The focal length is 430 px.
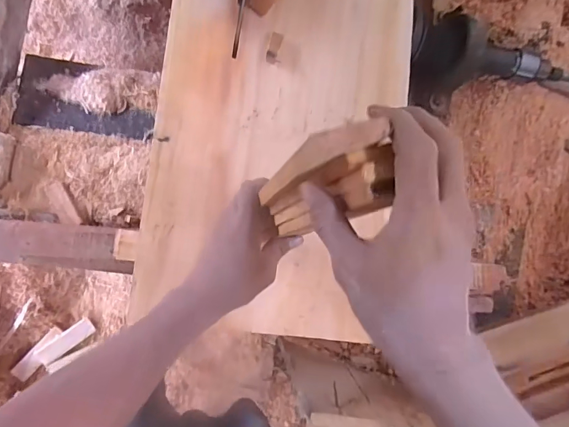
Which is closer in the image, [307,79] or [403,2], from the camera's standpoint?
[307,79]

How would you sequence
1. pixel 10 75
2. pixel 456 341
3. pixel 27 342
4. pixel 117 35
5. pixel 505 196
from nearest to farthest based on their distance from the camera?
pixel 456 341
pixel 10 75
pixel 117 35
pixel 505 196
pixel 27 342

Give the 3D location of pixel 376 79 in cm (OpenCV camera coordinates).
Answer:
(14.0, -20.8, 68.0)

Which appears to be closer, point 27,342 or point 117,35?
point 117,35

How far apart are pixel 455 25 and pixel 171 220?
1.989ft

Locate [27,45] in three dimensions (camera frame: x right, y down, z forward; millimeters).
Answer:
(-527, -345, 842)

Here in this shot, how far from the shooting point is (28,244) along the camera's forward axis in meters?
0.581

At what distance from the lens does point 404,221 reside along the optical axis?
0.243 metres

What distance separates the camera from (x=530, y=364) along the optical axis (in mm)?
861

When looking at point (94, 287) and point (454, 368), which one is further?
point (94, 287)

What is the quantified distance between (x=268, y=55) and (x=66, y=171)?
1.199 ft

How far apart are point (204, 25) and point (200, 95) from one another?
0.109 meters

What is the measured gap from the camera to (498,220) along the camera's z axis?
960 mm

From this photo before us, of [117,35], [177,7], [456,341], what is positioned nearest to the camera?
[456,341]

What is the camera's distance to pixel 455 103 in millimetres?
903

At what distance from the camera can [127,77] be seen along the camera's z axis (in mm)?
716

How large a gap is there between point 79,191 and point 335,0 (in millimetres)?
499

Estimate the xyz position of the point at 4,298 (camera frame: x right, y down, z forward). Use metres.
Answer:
(-0.696, 0.212, 1.013)

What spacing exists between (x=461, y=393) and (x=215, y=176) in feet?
1.412

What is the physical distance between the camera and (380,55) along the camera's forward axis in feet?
2.266

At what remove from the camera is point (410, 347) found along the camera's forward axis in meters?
0.255

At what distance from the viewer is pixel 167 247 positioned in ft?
1.891

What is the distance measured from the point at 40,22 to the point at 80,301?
0.689m
